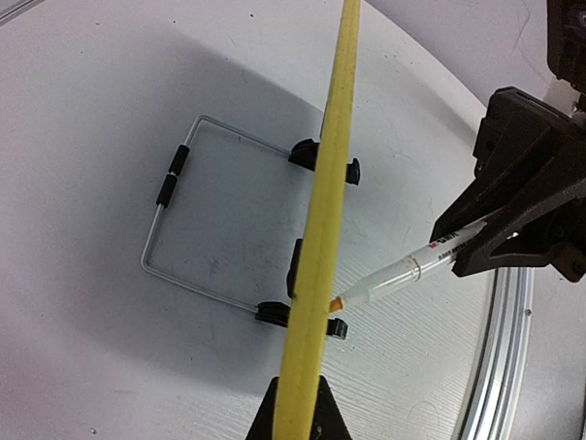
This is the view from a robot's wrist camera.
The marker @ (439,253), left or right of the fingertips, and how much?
0.049 m right
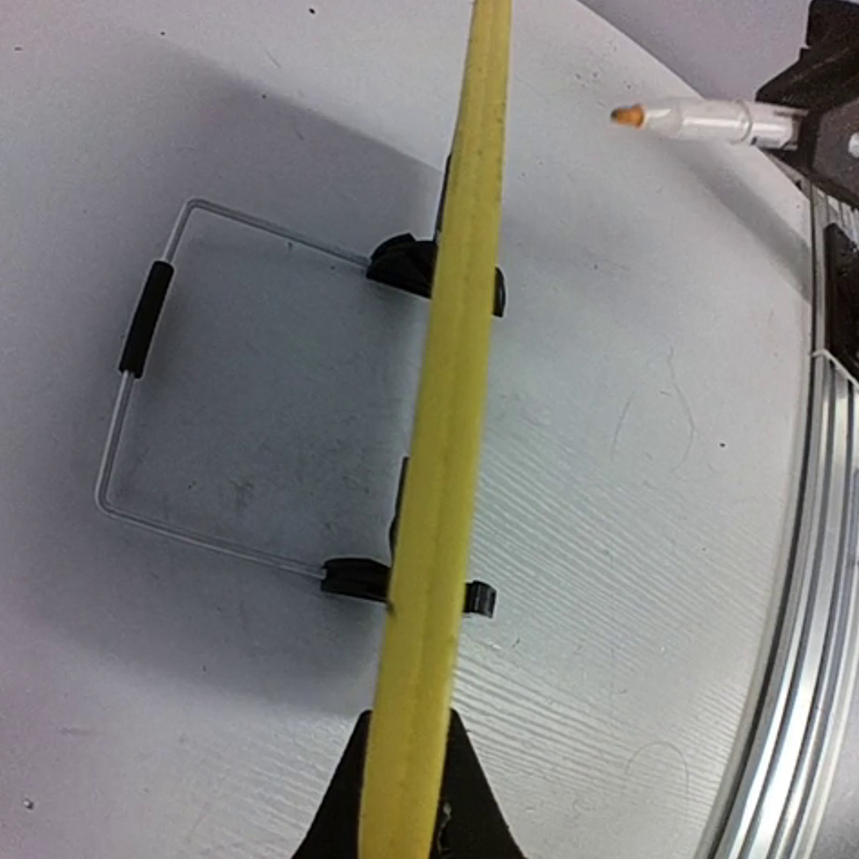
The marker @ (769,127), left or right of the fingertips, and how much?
0.078 m right
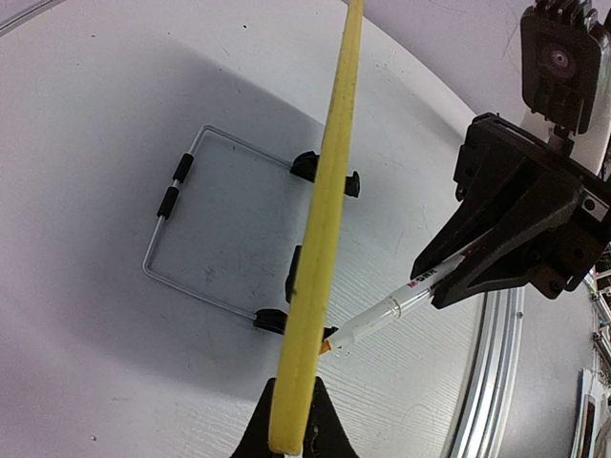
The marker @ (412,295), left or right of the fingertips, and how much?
0.044 m right
